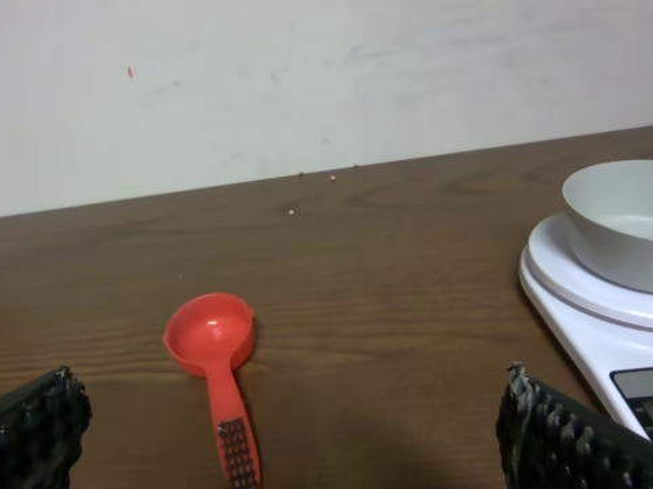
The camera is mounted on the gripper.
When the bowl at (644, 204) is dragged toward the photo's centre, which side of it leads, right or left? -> Left
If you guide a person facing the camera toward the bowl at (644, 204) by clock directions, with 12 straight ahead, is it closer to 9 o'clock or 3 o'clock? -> 9 o'clock
